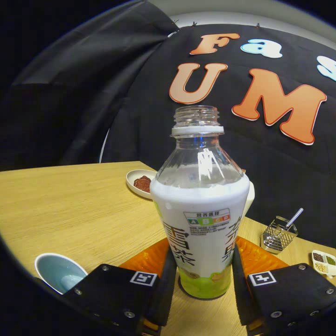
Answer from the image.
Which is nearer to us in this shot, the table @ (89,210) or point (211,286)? point (211,286)
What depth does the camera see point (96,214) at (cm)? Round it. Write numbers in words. thirty-two centimetres
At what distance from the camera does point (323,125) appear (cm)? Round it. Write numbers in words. thirty centimetres
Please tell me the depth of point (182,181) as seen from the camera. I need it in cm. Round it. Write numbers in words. seven centimetres
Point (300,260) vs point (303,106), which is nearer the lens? point (300,260)
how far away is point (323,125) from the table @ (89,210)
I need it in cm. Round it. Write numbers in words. seventy-eight centimetres
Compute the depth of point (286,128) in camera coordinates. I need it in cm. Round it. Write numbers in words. thirty-nine centimetres
